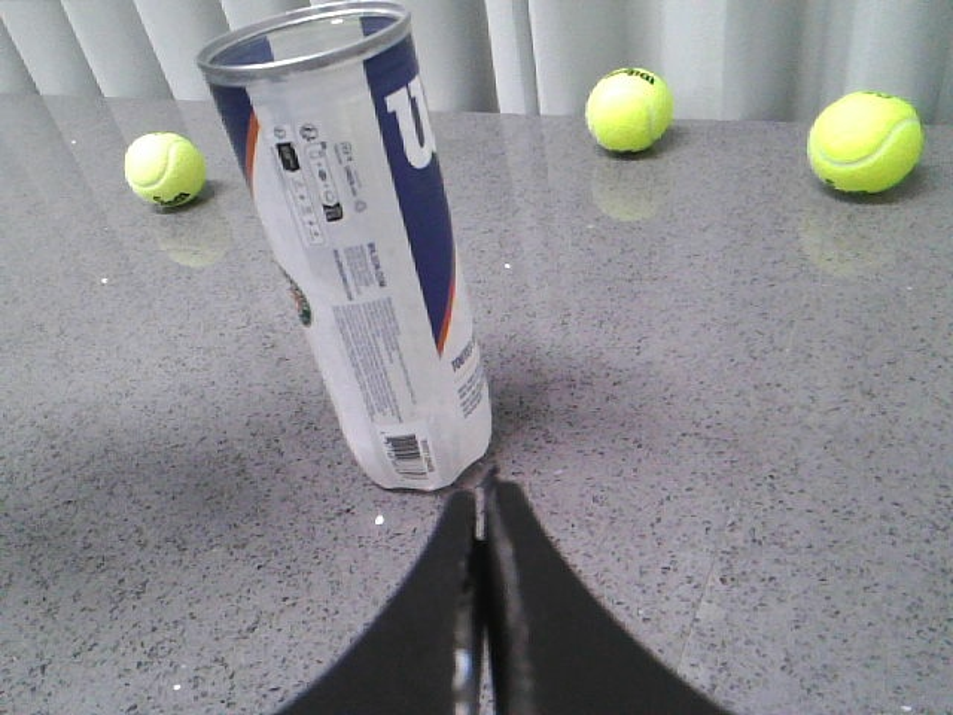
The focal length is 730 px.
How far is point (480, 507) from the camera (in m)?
0.298
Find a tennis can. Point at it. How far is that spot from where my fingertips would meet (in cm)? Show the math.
Where the fingertips would meet: pixel (490, 541), depth ≈ 11.7 cm
Tennis can: pixel (316, 88), depth ≈ 23.1 cm
Ahead = object depth - fingertip depth = 23.1 - 11.7 = 11.4 cm
Right of the fingertips ≈ -5.2 cm
Down from the fingertips ≈ -11.1 cm
Distance = sqrt(ahead^2 + right^2 + down^2) = sqrt(11.4^2 + (-5.2)^2 + (-11.1)^2) = 16.7 cm
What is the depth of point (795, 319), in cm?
41.4
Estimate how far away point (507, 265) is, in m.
0.512
